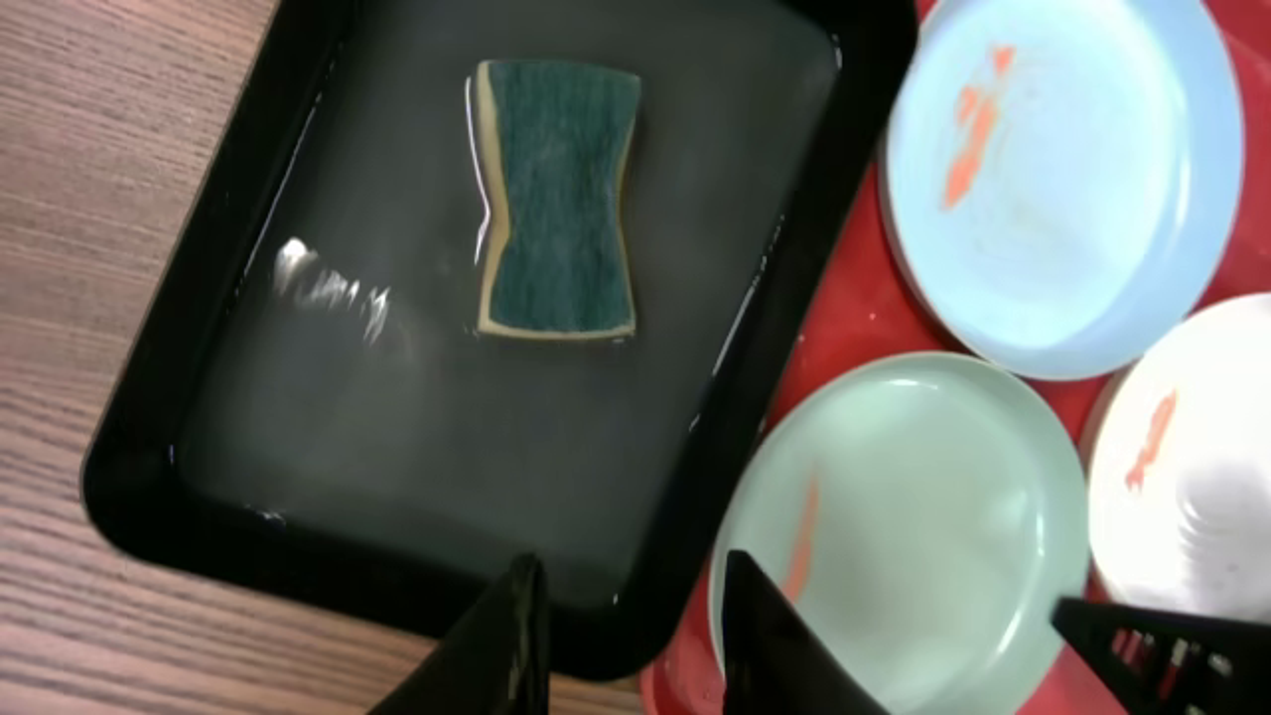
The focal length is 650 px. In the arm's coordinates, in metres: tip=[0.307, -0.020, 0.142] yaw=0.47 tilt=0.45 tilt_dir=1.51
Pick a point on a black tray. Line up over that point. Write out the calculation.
Black tray: pixel (332, 467)
Going straight down, the gripper lands at: (538, 417)
Offset right in the picture ≈ -0.073 m
Offset up in the picture ≈ -0.016 m
Picture right, in the arm's axes = (cos(yaw), sin(yaw)) = (cos(0.47), sin(0.47)) = (0.892, 0.453)
Picture up, in the arm's axes = (-sin(yaw), cos(yaw)) = (-0.453, 0.892)
Move = offset right · picture right + offset up · picture up = -0.073 · (0.892, 0.453) + (-0.016) · (-0.453, 0.892) = (-0.058, -0.047) m
Target = tip + move = (0.307, -0.020) + (-0.058, -0.047) = (0.249, -0.067) m
Distance to move = √((-0.058)² + (-0.047)²) = 0.075 m
Already lined up (within 0.02 m)? 0.075 ≥ 0.02, so no
